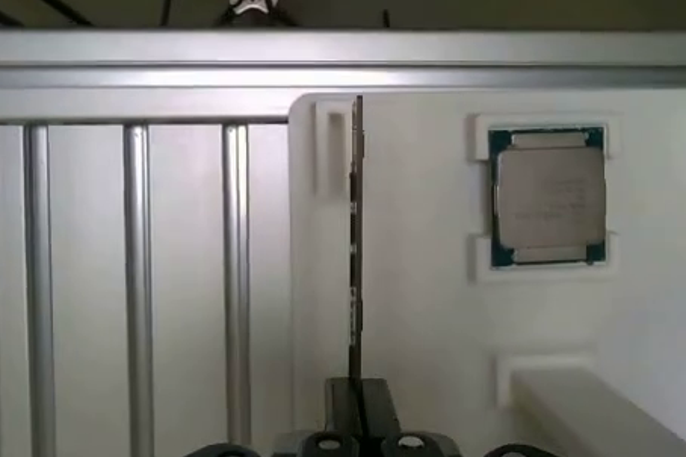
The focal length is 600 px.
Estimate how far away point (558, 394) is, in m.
0.214
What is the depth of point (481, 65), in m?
0.248
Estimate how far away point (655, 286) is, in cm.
24.3
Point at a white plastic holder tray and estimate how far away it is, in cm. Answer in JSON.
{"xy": [594, 363], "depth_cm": 24.1}
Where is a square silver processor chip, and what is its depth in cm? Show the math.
Pixel: (550, 173)
Edge pixels: (547, 132), (552, 262)
Span in the image = √((552 - 547)² + (262 - 132)²) = 130 px
Physical span ≈ 5.0 cm
Depth = focal length · physical span / span in the image = 600 · 5.0 / 130 = 23.1 cm
